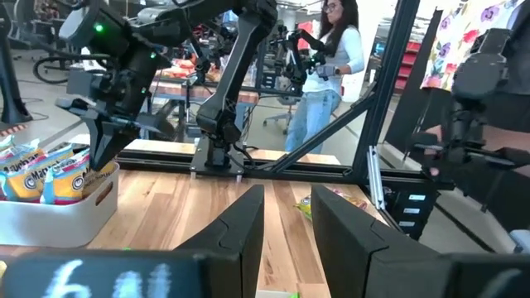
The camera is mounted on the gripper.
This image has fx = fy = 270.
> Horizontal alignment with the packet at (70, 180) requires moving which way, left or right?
left
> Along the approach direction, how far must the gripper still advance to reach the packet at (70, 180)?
22.8 cm
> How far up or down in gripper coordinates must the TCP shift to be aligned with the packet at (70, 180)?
10.5 cm down
